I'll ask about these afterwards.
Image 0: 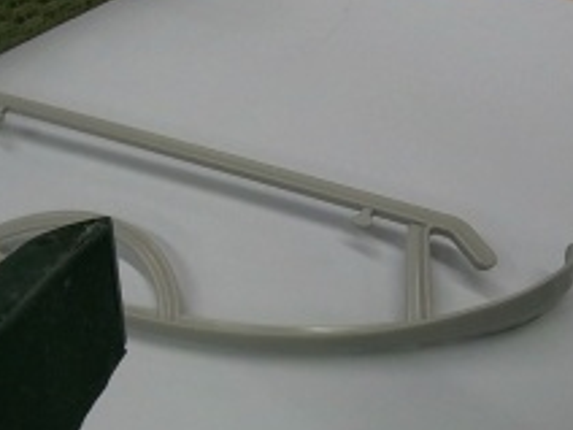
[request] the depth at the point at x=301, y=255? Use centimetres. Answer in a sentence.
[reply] The point at x=301, y=255 lies at roughly 27.1 cm from the camera.
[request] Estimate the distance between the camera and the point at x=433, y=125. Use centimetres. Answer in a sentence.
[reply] The z-distance from the camera to the point at x=433, y=125 is 32.3 cm.
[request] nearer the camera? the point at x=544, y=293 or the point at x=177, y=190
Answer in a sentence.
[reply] Of the point at x=544, y=293 and the point at x=177, y=190, the one in front from the camera's view is the point at x=544, y=293.
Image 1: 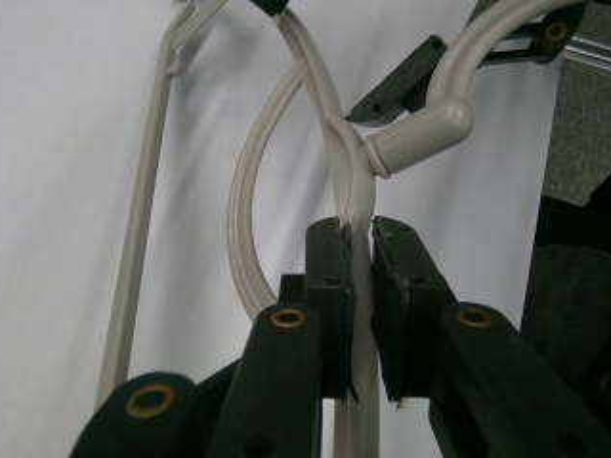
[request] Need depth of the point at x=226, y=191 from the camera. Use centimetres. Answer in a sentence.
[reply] The camera sees the point at x=226, y=191 at a depth of 22.3 cm.
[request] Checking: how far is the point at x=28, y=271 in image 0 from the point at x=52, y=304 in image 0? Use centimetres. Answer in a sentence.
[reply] The 3D distance between the point at x=28, y=271 in image 0 and the point at x=52, y=304 in image 0 comes to 0.5 cm.
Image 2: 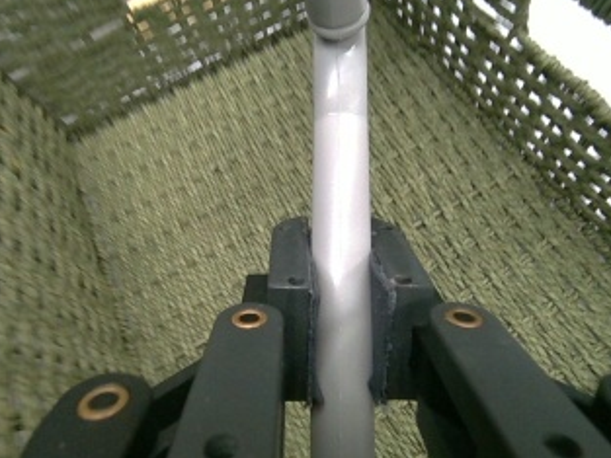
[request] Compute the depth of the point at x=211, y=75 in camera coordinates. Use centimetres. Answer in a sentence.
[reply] Relative to the camera, the point at x=211, y=75 sits at a depth of 30.6 cm.
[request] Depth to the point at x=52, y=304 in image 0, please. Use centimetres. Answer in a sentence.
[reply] The point at x=52, y=304 in image 0 appears at a camera distance of 7.5 cm.
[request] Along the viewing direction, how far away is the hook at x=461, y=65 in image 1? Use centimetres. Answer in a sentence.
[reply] The camera sees the hook at x=461, y=65 in image 1 at a depth of 9.3 cm.
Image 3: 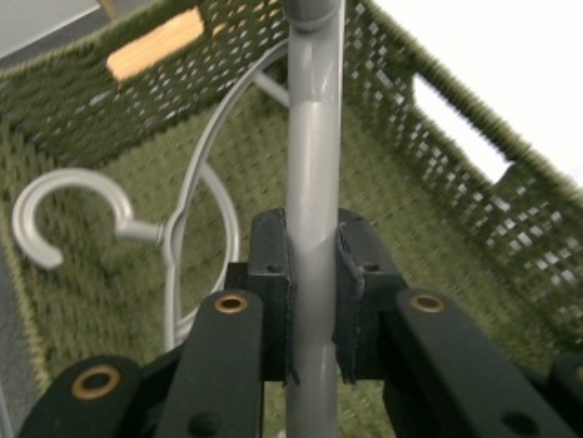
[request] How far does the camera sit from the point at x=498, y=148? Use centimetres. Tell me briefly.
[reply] The point at x=498, y=148 is at a depth of 21.2 cm.
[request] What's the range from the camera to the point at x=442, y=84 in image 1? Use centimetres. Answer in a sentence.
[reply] From the look of it, the point at x=442, y=84 in image 1 is 9.3 cm from the camera.
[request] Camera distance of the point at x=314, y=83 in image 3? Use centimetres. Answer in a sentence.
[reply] The depth of the point at x=314, y=83 in image 3 is 9.4 cm.
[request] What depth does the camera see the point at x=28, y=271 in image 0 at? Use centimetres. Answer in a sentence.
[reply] From the look of it, the point at x=28, y=271 in image 0 is 7.6 cm from the camera.
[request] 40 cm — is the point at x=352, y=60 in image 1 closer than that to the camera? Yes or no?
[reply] Yes.
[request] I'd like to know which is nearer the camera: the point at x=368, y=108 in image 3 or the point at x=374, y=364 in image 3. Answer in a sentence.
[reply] Between the point at x=374, y=364 in image 3 and the point at x=368, y=108 in image 3, the nearer to the camera turns out to be the point at x=374, y=364 in image 3.
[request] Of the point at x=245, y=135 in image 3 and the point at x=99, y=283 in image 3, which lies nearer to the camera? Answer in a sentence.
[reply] Comparing the point at x=245, y=135 in image 3 with the point at x=99, y=283 in image 3, the nearer to the camera is the point at x=99, y=283 in image 3.
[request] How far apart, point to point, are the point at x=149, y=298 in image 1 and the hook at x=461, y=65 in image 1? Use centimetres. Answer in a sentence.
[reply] Measured in 3D, the distance from the point at x=149, y=298 in image 1 to the hook at x=461, y=65 in image 1 is 17.1 cm.
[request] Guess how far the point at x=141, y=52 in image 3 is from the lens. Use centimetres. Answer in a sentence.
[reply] Relative to the camera, the point at x=141, y=52 in image 3 sits at a depth of 30.1 cm.
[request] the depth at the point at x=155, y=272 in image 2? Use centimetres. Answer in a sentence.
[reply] Seen from the camera, the point at x=155, y=272 in image 2 lies at a depth of 24.8 cm.
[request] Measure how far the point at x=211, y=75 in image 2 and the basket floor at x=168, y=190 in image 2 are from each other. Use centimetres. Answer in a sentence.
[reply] A string stretched from the point at x=211, y=75 in image 2 to the basket floor at x=168, y=190 in image 2 would measure 9.6 cm.
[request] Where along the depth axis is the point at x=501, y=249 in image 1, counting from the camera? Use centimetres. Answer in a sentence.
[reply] Relative to the camera, the point at x=501, y=249 in image 1 sits at a depth of 21.3 cm.
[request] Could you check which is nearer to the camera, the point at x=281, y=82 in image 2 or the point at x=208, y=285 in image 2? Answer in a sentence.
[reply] Comparing how far the point at x=281, y=82 in image 2 and the point at x=208, y=285 in image 2 are from the camera, the nearer is the point at x=208, y=285 in image 2.
